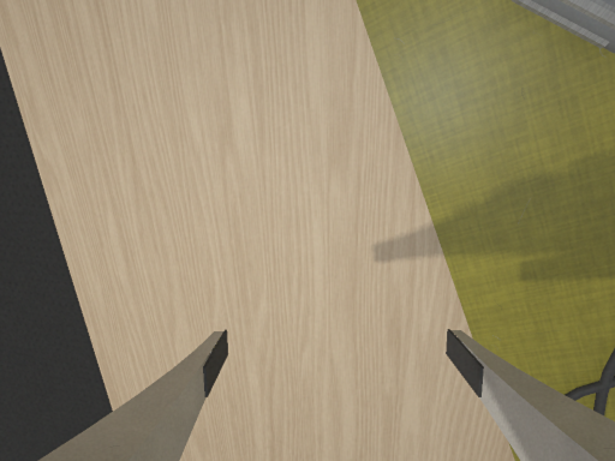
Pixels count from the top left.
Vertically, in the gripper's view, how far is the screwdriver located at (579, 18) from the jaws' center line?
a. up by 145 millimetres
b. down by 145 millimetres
a

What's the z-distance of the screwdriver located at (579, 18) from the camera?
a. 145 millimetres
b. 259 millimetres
a

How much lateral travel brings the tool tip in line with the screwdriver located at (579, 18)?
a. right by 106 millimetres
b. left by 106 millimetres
a

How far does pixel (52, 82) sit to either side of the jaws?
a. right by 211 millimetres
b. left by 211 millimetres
b

